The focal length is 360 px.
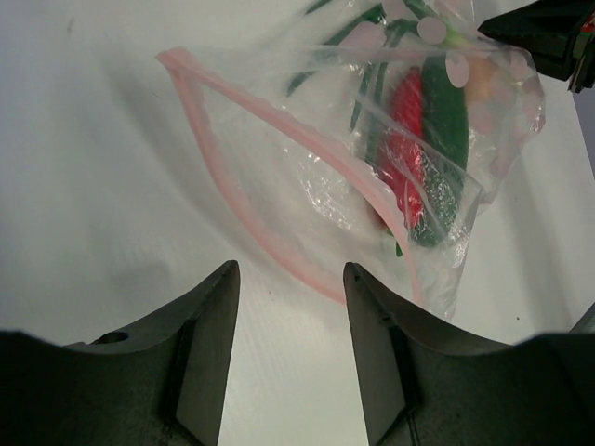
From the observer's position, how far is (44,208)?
0.573ft

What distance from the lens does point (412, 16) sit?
0.326m

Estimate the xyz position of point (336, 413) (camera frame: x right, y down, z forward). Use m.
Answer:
(0.026, 0.129, 0.250)

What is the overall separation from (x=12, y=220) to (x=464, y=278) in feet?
1.131

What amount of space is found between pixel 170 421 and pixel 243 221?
16.4cm

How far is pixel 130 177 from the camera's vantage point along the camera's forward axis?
19.7 cm

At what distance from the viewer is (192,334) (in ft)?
0.267

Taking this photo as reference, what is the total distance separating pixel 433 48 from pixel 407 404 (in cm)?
32.0

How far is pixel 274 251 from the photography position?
23.7 centimetres

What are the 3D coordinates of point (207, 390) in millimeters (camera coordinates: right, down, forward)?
(-24, 43, 95)

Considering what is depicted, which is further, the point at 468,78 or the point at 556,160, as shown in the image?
the point at 556,160

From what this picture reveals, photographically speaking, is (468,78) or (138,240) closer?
(138,240)

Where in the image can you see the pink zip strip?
[175,63]

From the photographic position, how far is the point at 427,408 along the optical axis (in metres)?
0.061

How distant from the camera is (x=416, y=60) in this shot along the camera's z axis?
292 millimetres

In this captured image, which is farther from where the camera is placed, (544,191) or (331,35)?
(544,191)

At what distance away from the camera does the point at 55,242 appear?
0.175 meters

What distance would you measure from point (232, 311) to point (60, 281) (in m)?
0.102
